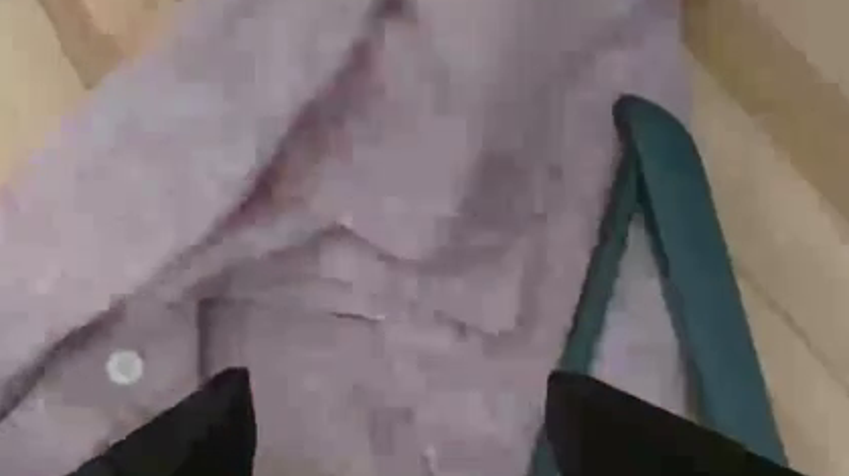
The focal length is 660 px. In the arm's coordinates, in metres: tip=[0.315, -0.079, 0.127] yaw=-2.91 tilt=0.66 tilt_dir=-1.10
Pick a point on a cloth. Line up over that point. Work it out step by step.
Cloth: pixel (197, 252)
Spot straight below the gripper: (443, 436)
Offset right in the picture ≈ -0.078 m
Offset up in the picture ≈ 0.058 m
Picture right, in the arm's axes = (cos(yaw), sin(yaw)) = (cos(-2.91), sin(-2.91)) = (-0.973, -0.230)
Picture up, in the arm's axes = (-sin(yaw), cos(yaw)) = (0.230, -0.973)
Move = offset right · picture right + offset up · picture up = -0.078 · (-0.973, -0.230) + 0.058 · (0.230, -0.973) = (0.089, -0.038) m
Target = tip + move = (0.315, -0.079) + (0.089, -0.038) = (0.404, -0.117) m
Length of the move = √(0.089² + (-0.038)²) = 0.097 m
Lined up before the move (within 0.02 m)? 0.097 ≥ 0.02, so no
